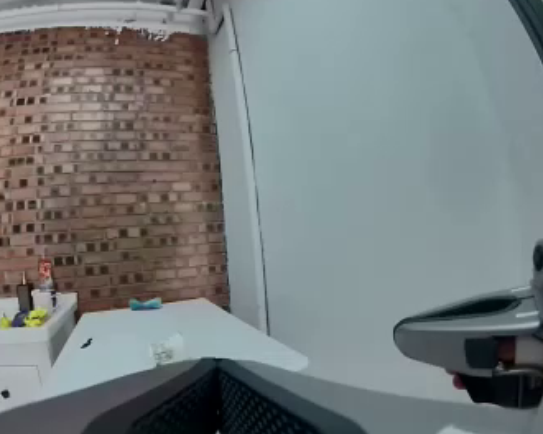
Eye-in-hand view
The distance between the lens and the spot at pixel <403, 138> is 54.3 cm.
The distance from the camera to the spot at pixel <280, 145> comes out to 93.5 cm.
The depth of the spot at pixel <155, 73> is 130.5 cm.
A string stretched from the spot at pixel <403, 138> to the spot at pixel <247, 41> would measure 94.5 cm.
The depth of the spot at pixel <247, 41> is 108.3 cm.
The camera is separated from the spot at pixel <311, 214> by 81.3 cm.
